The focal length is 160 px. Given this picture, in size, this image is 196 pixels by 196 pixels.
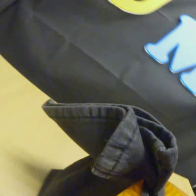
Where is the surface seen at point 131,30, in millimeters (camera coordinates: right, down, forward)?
(120, -339, 610)

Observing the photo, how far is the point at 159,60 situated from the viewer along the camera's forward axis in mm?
606

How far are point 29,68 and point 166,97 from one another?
725 millimetres

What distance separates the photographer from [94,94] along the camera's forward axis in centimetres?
70.5

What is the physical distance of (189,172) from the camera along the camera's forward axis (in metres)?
0.631

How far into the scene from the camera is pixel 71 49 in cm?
69.7

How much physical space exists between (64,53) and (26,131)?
1.446ft

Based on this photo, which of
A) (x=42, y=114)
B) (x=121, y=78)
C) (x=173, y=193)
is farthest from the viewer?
(x=121, y=78)

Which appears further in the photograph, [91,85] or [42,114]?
[91,85]

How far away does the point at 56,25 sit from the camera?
2.310 feet

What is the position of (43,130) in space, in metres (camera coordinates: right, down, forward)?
(-0.186, 0.110, 0.477)

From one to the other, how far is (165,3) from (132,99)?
1.772 feet

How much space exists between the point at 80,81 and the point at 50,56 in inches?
9.03

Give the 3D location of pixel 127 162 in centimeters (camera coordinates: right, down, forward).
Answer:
(1.7, 4.9, 9.4)

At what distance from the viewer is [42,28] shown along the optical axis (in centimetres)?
73.1

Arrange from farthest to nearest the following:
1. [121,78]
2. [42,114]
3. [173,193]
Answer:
[121,78], [42,114], [173,193]

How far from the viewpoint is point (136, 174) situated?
10.4 centimetres

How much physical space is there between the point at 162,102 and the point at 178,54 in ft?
0.843

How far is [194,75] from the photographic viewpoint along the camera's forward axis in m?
0.574

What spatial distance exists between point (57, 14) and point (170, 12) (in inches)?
21.85

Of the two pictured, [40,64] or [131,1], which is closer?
[131,1]

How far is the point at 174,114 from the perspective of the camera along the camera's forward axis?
637 mm
